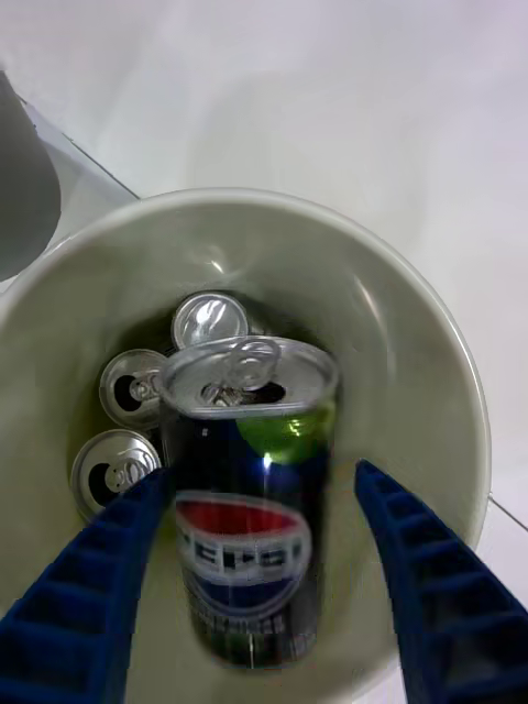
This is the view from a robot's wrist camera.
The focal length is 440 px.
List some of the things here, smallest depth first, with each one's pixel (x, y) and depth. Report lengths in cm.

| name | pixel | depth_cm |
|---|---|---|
| beige plastic bucket | [413, 405] | 21.5 |
| silver aluminum can | [111, 462] | 23.8 |
| silver aluminum can | [129, 383] | 27.5 |
| silver aluminum can | [205, 317] | 28.4 |

